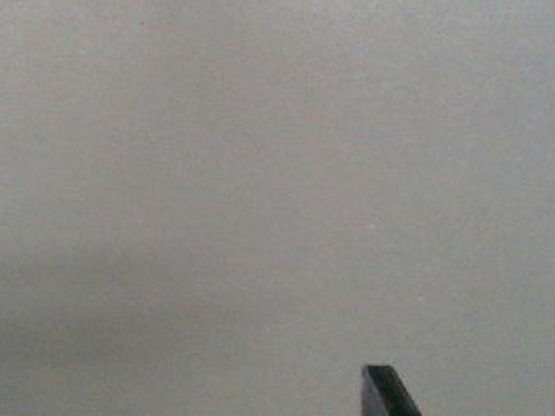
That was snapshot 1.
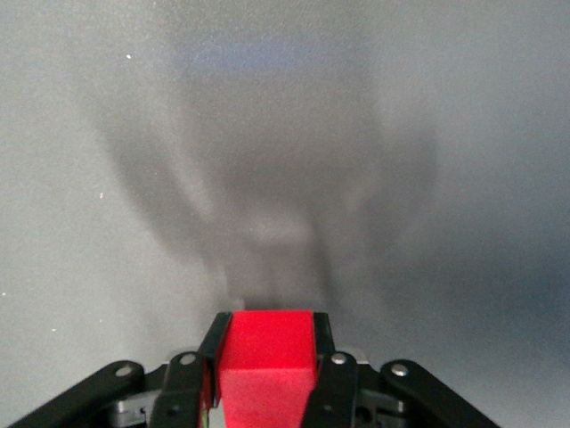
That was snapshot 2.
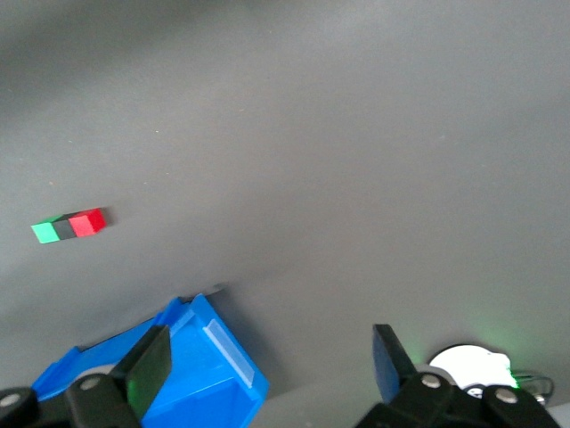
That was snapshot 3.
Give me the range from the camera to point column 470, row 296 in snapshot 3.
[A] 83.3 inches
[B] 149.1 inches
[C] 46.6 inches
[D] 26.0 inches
D
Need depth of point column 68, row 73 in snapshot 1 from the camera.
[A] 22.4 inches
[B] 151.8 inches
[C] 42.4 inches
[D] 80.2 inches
A
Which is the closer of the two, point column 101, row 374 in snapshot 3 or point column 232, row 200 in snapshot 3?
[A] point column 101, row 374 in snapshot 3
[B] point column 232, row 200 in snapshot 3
A
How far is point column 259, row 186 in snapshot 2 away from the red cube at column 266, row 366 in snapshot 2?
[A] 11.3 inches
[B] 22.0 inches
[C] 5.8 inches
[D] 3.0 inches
D
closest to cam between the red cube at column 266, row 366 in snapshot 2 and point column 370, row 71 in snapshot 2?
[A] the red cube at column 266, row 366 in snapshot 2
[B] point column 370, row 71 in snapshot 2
A
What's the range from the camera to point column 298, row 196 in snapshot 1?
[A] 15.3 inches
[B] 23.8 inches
B
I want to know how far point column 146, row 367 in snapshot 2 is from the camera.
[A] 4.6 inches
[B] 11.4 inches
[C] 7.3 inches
C
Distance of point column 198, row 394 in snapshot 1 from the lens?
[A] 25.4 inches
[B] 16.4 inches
A
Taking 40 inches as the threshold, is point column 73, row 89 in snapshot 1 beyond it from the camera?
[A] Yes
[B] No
B
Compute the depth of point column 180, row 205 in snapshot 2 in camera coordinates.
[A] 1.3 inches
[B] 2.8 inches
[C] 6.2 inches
C
